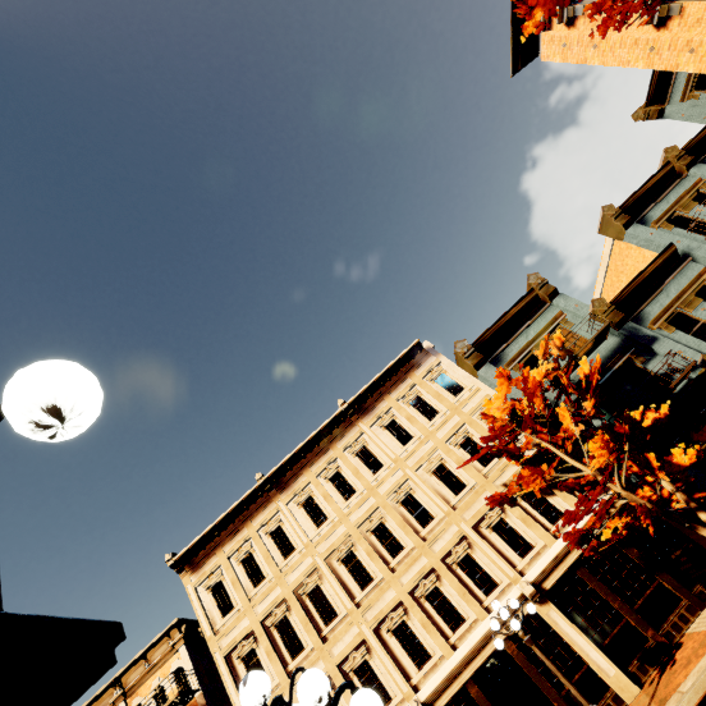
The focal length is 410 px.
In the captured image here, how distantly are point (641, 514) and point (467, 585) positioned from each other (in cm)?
600

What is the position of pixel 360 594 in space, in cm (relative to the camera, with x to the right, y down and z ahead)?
(26, 895, 1490)

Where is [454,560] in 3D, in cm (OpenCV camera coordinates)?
(366, 750, 1457)

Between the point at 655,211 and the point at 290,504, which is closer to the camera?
the point at 290,504

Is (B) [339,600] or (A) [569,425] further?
(B) [339,600]

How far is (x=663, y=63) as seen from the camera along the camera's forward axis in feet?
44.1

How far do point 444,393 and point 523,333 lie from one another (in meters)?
4.48

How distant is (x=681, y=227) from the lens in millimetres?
19550

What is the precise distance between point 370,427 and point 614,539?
9933 millimetres

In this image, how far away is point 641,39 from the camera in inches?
530

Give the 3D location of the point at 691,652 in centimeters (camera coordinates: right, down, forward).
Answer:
(854, 758, 1027)

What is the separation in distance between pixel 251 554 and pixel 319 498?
12.0 ft

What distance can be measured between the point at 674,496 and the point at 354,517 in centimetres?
1072

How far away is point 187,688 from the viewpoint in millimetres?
15786

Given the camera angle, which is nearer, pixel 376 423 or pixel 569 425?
pixel 569 425

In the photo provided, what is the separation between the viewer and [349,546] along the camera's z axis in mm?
15921

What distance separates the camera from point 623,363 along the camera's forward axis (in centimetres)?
1654

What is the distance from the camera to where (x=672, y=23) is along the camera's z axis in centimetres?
1287

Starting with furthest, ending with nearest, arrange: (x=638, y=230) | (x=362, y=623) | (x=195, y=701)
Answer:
(x=638, y=230)
(x=195, y=701)
(x=362, y=623)

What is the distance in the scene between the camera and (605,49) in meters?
14.4

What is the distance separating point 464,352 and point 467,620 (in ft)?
33.3

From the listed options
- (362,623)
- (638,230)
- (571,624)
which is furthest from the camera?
(638,230)

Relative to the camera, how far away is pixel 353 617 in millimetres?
14384
